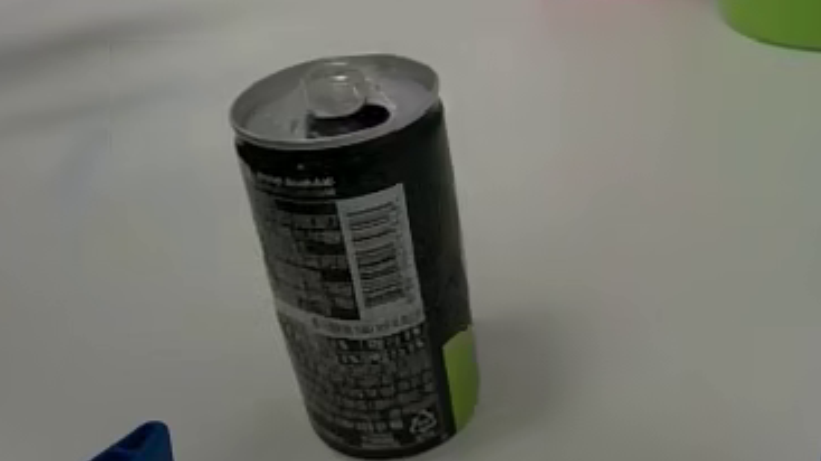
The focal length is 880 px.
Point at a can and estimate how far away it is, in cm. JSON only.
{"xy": [352, 195], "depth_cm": 20.2}
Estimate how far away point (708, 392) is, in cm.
26.0
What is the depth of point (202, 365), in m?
0.292
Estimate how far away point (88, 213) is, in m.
0.389
